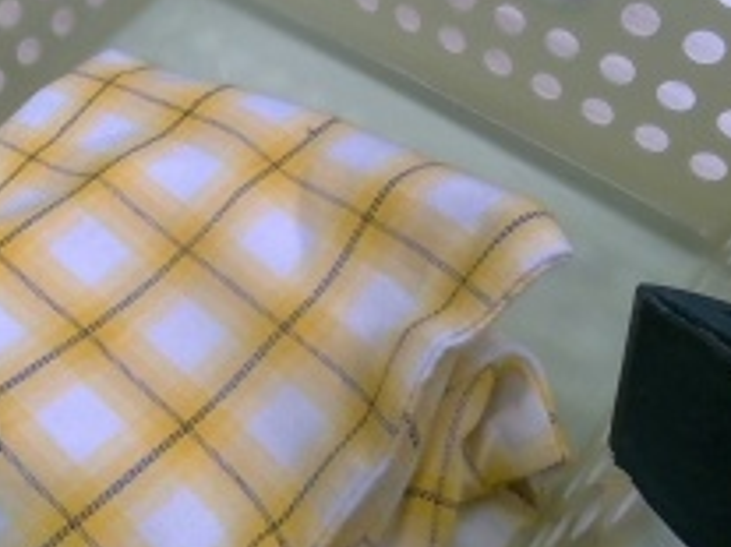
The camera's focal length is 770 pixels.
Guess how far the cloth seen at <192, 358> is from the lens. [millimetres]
The cloth seen at <192, 358> sits about 160 millimetres away.
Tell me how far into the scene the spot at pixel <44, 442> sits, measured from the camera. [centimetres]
Around 14.2 centimetres.
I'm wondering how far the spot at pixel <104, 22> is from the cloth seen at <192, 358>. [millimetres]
I'd say 142 millimetres.
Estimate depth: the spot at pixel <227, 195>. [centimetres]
Looks like 17.2 centimetres.
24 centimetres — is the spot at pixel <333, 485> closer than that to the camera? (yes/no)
Yes.
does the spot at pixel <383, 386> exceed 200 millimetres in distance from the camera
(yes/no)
No.
